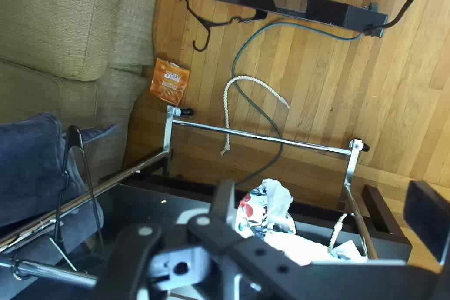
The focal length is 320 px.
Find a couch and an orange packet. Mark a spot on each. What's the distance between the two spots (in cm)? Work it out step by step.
Couch: pixel (44, 38), depth ~ 83.9 cm
Orange packet: pixel (169, 81), depth ~ 128.0 cm
Offset across the image ~ 20.2 cm
Depth offset = 128.0 - 83.9 = 44.1 cm
Distance = sqrt(offset across the image**2 + depth offset**2) = sqrt(20.2**2 + 44.1**2) = 48.5 cm
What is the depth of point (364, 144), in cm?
123.1
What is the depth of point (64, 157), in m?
0.703
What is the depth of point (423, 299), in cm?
8.4
